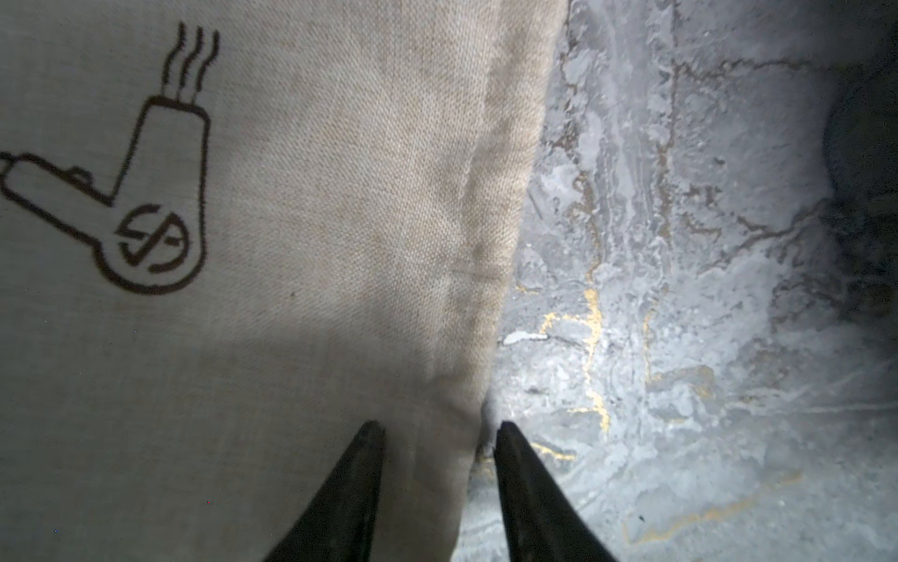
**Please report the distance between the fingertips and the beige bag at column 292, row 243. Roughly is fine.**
~7 centimetres

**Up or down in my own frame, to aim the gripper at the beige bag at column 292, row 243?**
up

